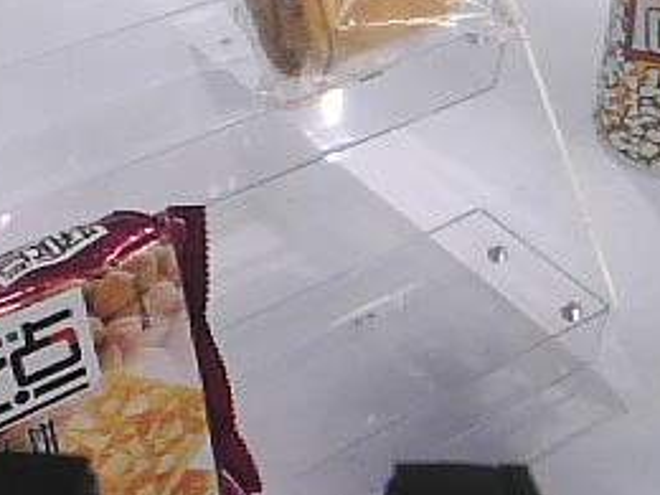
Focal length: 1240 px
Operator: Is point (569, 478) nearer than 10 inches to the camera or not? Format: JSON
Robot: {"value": false}
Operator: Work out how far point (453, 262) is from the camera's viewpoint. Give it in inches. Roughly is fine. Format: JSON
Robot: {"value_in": 23}
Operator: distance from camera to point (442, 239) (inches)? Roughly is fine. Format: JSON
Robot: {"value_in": 23}
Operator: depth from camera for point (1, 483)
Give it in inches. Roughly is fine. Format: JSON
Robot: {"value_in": 4}
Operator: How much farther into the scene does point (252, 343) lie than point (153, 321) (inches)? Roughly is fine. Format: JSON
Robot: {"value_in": 6}
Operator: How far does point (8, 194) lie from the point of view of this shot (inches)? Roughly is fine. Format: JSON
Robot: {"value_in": 23}
